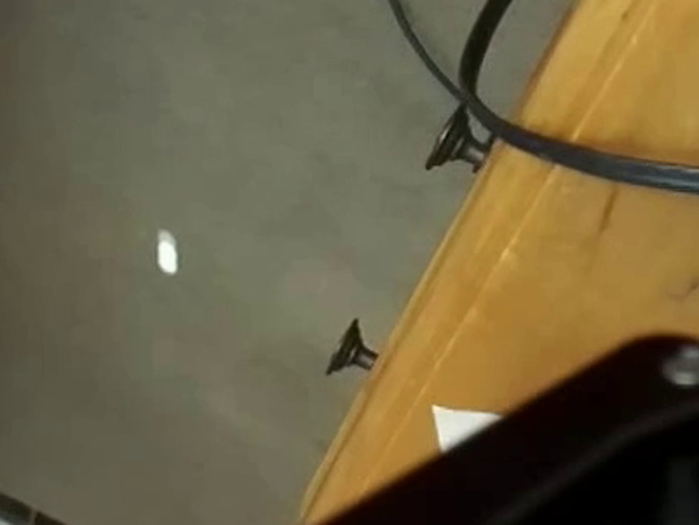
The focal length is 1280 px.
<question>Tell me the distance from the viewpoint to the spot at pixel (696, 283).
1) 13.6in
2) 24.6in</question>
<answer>1) 13.6in</answer>
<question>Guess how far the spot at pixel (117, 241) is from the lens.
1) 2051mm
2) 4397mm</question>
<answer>1) 2051mm</answer>
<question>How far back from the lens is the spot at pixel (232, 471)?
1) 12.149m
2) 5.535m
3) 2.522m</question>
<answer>3) 2.522m</answer>
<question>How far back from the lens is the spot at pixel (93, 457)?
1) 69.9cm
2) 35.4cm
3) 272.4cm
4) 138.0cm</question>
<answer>3) 272.4cm</answer>
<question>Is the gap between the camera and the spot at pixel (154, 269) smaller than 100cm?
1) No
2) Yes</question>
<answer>1) No</answer>
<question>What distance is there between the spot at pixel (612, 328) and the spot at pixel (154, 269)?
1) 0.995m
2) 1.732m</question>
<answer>2) 1.732m</answer>
